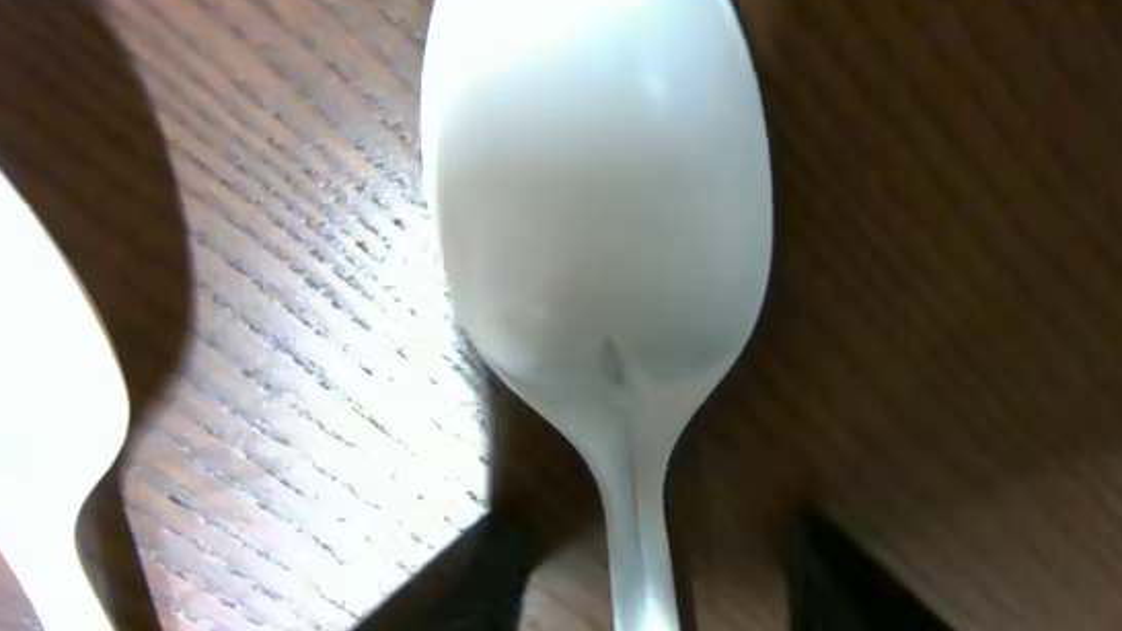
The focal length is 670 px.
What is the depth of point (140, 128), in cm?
7.1
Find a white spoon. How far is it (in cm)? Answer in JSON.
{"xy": [596, 144], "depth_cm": 7.0}
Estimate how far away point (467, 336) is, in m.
0.08
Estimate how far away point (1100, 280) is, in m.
0.08
